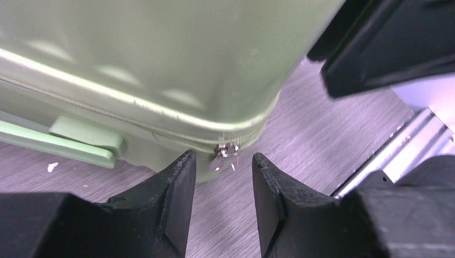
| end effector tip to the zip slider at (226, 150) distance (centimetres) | 1.7 |
